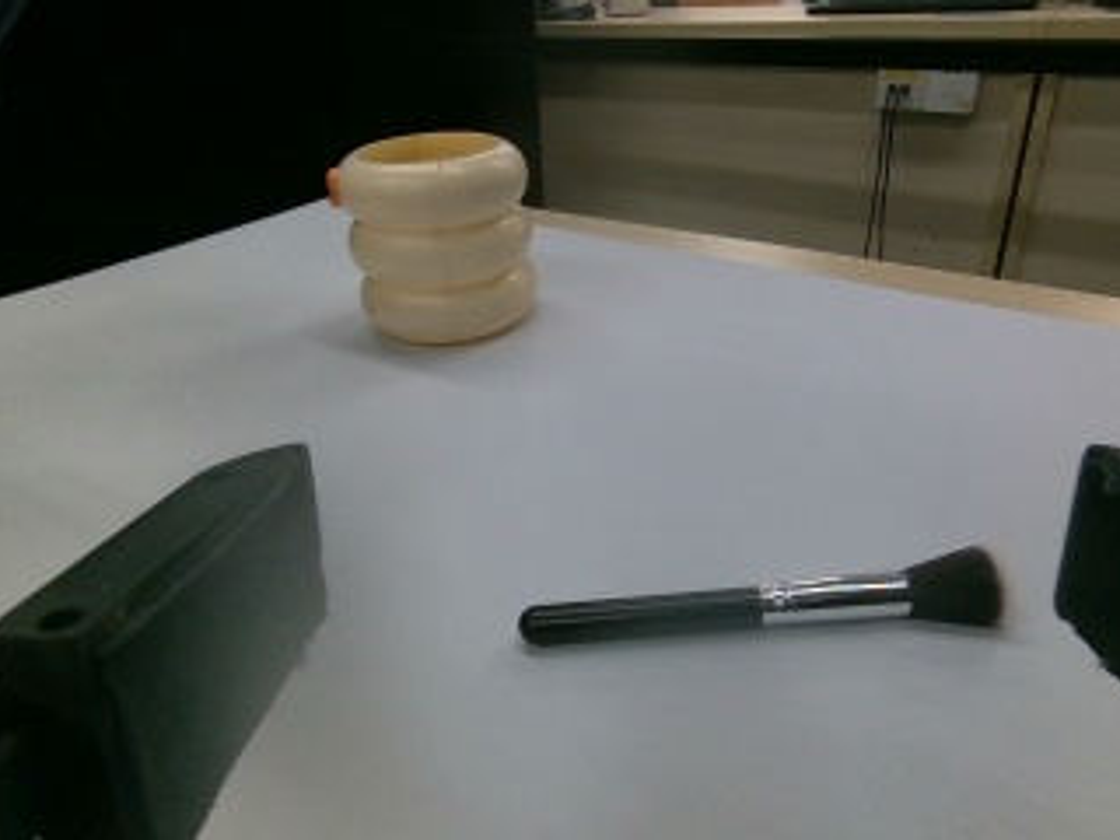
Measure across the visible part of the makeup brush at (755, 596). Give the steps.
Physical size ≈ 14.4 cm
Edge pixels: (529, 606), (1001, 587)
Apparent size = sqrt((1001 - 529)^2 + (606 - 587)^2) = 472 px
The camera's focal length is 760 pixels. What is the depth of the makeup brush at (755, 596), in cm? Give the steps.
Depth = focal length * physical size / apparent size = 760 * 14.4 / 472 = 23.2 cm
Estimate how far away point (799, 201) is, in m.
1.570
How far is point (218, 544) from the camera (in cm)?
6.9
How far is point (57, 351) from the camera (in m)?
0.445
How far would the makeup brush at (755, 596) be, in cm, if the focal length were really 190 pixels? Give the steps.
Depth = focal length * physical size / apparent size = 190 * 14.4 / 472 = 5.8 cm
